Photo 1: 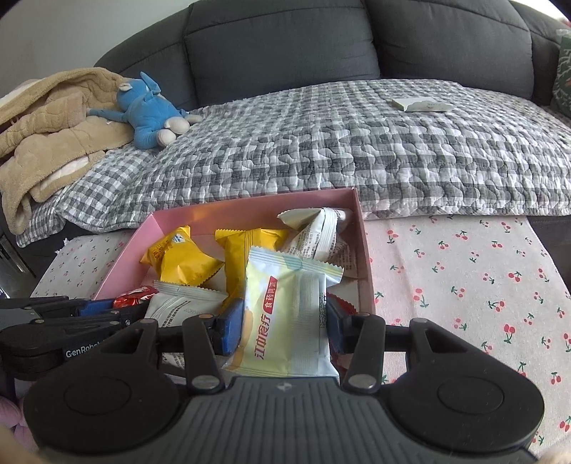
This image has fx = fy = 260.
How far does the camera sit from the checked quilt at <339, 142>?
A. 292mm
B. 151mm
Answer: A
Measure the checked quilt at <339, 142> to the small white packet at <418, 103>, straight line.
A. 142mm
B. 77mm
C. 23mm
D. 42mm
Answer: A
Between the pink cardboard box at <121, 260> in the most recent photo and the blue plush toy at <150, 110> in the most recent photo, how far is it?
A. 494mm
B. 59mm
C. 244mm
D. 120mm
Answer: A
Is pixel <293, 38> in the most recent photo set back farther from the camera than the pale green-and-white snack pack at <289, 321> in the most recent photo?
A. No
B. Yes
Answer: B
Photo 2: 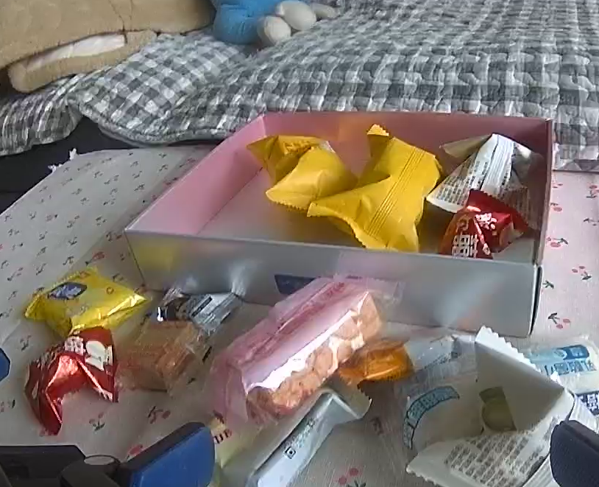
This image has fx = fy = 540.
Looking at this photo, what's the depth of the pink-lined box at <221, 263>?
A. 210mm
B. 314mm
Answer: B
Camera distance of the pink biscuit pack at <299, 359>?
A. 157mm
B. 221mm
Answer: B
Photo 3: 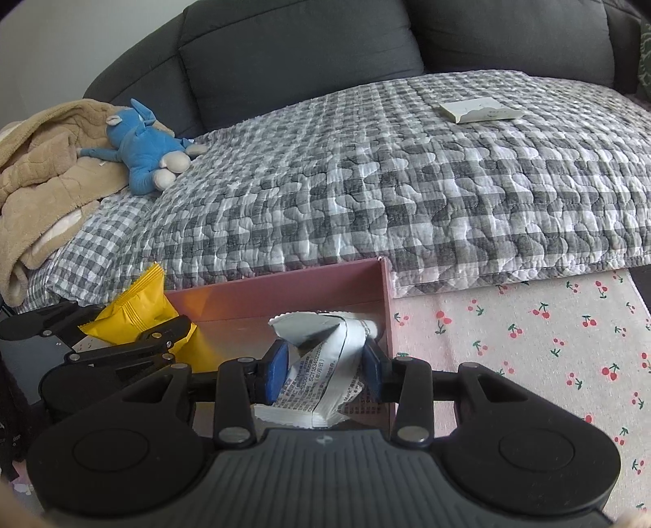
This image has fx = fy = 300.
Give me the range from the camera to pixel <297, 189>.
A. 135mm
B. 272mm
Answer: B
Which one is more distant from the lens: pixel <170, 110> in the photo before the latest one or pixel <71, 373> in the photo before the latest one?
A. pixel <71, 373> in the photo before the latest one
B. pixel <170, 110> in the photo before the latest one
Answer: B
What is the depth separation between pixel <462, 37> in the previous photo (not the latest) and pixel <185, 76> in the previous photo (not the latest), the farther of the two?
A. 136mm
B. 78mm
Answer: A
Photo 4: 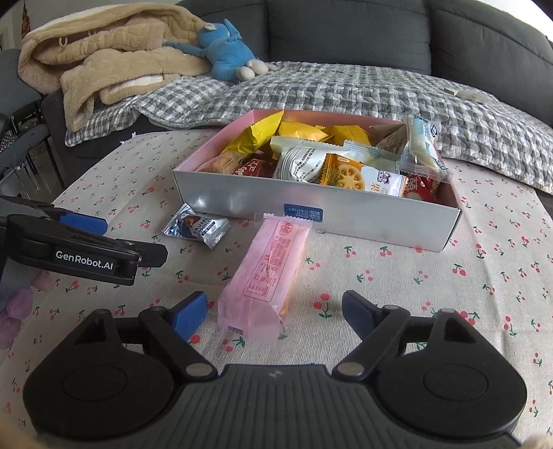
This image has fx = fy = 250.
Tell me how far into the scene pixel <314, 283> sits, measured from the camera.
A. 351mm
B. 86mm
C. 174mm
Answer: C
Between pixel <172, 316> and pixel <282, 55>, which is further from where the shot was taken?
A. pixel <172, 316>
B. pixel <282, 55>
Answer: B
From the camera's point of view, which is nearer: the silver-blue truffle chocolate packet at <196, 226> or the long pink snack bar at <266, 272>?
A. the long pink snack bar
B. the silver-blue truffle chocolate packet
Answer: A
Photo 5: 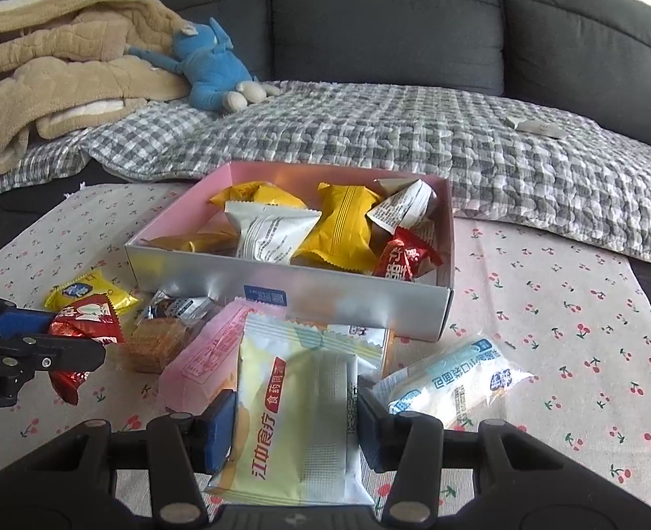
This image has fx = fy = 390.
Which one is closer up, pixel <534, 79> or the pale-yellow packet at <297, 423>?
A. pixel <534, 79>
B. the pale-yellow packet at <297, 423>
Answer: B
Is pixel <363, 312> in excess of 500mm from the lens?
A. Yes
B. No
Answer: B
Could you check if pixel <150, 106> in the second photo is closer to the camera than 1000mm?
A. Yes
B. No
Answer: A
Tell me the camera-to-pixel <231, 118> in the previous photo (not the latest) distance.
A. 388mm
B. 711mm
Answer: A
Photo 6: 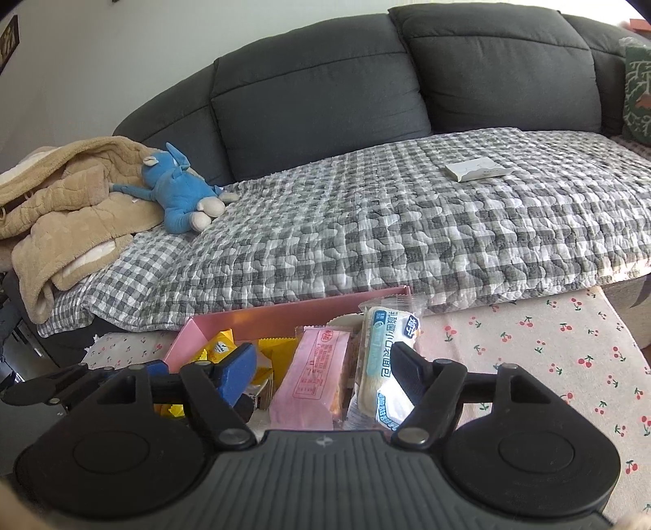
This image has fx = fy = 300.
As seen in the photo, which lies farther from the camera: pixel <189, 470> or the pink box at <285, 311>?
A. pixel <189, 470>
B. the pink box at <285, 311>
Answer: B
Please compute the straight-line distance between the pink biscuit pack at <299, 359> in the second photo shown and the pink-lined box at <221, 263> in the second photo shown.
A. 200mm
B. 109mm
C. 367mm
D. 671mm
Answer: B
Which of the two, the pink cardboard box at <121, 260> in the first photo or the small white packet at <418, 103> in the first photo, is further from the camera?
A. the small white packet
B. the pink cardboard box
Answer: A
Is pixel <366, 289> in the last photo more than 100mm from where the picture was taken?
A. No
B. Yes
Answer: B
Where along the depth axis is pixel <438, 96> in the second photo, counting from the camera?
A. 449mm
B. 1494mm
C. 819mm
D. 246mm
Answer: A
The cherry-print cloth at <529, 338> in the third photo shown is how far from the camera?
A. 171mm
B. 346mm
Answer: A
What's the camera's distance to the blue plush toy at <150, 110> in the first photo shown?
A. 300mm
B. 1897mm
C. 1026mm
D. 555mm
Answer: D
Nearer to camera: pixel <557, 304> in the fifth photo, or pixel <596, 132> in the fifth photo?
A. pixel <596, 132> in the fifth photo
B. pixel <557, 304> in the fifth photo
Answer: B
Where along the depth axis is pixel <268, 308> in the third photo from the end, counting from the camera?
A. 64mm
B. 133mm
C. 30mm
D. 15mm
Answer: B
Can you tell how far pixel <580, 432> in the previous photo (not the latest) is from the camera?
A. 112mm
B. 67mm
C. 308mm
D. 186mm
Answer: D
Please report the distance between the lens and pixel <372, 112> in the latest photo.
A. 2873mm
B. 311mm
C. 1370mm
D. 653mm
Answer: D
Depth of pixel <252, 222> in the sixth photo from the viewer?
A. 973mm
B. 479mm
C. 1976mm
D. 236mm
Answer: B
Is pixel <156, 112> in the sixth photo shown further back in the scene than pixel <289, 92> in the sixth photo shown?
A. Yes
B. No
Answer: A
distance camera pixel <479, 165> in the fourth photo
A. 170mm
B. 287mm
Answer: B
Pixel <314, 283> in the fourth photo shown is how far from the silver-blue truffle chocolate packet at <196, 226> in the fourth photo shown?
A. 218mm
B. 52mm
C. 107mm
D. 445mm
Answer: C
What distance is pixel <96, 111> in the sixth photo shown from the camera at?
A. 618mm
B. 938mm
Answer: B
